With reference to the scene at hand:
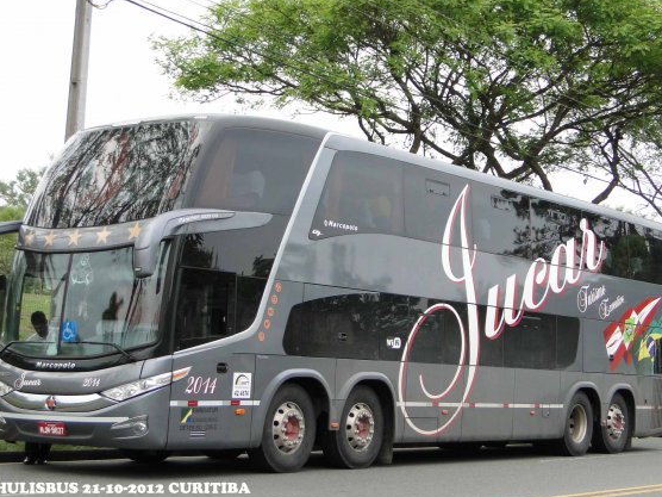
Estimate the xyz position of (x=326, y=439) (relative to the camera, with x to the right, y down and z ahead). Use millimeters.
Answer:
(-54, 2486, 15166)

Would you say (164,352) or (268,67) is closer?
(164,352)

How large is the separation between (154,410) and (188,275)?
1577 mm

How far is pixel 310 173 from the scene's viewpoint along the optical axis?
1470 cm

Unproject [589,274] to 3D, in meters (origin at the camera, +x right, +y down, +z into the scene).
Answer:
(4.65, 0.47, 20.92)

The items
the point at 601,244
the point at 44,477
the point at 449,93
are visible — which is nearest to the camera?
the point at 44,477

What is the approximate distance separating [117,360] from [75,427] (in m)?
0.86

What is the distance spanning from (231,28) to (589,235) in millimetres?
10185

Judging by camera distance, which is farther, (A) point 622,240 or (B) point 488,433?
(A) point 622,240

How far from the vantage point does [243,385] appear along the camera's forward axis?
1378 centimetres

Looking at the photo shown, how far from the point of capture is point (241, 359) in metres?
13.8

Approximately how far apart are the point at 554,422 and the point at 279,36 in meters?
11.3

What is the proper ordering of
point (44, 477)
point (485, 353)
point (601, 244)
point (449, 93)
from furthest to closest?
point (449, 93), point (601, 244), point (485, 353), point (44, 477)

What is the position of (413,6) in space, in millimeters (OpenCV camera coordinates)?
(1754, -5125, 24718)

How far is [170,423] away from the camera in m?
12.9

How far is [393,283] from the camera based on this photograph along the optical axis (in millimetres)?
16100

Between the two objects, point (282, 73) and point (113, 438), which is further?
point (282, 73)

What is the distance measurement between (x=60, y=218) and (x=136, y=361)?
89.3 inches

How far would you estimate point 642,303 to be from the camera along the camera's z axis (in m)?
22.7

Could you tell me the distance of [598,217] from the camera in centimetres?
2150

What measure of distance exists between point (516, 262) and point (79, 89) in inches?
291

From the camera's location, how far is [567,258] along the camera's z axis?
20335 mm

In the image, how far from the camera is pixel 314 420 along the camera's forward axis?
14.9 m
